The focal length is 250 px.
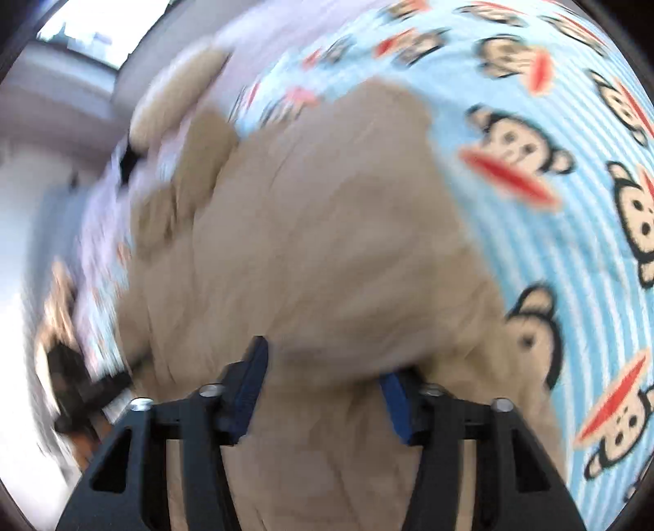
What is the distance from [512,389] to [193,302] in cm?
23.9

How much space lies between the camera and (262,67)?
0.960 feet

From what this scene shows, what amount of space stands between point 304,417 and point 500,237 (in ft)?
0.522

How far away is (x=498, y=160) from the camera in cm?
11.8

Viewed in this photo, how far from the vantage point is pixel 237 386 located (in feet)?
0.259

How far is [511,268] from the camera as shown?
11.3 cm

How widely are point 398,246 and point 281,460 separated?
0.157 m

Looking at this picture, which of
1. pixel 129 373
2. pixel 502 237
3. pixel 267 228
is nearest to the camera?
pixel 502 237

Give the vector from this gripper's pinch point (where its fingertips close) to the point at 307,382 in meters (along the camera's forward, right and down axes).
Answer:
(0.008, -0.009, 0.023)

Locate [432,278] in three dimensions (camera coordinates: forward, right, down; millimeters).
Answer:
(109, 52, 0)

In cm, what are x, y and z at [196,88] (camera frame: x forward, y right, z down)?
(39.5, -28.2, -43.3)

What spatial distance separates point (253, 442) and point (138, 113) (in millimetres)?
726

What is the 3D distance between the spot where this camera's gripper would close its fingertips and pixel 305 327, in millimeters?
16

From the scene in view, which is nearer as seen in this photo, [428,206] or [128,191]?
[428,206]

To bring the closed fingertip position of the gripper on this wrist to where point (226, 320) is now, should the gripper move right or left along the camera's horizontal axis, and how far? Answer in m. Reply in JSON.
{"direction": "left", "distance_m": 0.071}

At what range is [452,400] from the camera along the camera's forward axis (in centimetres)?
6.6

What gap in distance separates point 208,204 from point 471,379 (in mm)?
247

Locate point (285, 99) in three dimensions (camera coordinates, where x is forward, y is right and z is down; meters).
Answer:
(0.235, -0.041, -0.208)

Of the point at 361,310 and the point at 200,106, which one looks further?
the point at 200,106

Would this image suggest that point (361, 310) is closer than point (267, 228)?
Yes

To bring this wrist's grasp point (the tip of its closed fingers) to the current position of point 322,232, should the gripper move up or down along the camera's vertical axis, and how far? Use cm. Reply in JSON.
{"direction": "up", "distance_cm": 6.3}

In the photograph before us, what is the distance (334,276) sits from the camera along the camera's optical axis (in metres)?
0.132

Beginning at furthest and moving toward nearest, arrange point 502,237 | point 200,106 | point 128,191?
point 128,191, point 200,106, point 502,237

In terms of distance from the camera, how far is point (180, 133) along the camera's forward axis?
1.349 ft

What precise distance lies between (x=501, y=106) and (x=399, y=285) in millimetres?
157

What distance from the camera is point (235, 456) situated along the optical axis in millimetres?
163

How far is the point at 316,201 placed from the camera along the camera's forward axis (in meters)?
0.148
